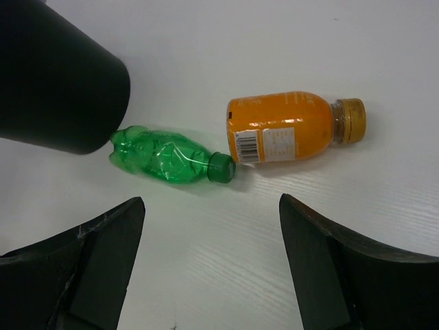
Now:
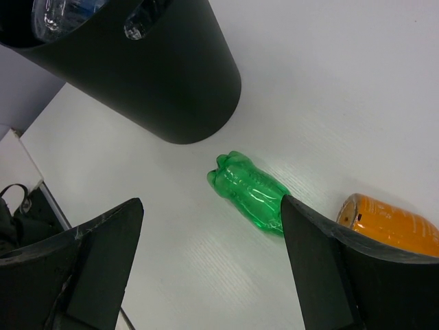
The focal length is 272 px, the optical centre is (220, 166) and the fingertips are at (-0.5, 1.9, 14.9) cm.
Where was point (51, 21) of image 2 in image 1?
out of view
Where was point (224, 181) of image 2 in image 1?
[133, 159]
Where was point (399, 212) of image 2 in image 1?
[270, 96]
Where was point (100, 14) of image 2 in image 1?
out of view
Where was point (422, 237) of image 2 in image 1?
[296, 104]
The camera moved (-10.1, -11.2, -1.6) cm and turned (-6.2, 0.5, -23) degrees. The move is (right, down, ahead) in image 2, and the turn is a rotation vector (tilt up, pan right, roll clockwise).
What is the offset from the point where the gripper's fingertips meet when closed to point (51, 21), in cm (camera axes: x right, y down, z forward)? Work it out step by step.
Match in image 1: out of view, so can't triangulate
Depth by eye ≈ 25.9 cm
Right of the camera ≈ -16.3 cm
Down from the camera ≈ -14.0 cm
Offset = (right, down, depth) - fingertips = (-16.3, -14.0, 25.9) - (-0.5, 1.9, 14.9) = (-15.8, -15.9, 11.0) cm
Between the fingers? no
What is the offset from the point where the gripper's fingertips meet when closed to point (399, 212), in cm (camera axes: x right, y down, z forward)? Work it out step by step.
Match in image 1: (270, 96)
Lens distortion: small
Corrected for the turn = (270, 96) rotated by (6.2, -0.5, 23) degrees = (299, 90)
Parallax in y = 90 - 212 = -122 px
Pixels from centre = 90 - 166 = -76 px
Depth = (focal length × move down - pixels from centre × move ahead) / parallax = (272 × (-11.2) - (-76) × (-1.6)) / (-122) = (-3046.4 - 121.6) / (-122) = -3168 / (-122) = 26.0 cm
Right of the camera ≈ 17.3 cm
Down from the camera ≈ 4.4 cm
Offset = (right, down, depth) - fingertips = (17.3, 4.4, 26.0) - (-0.5, 1.9, 14.9) = (17.8, 2.5, 11.1) cm
Between the fingers? no
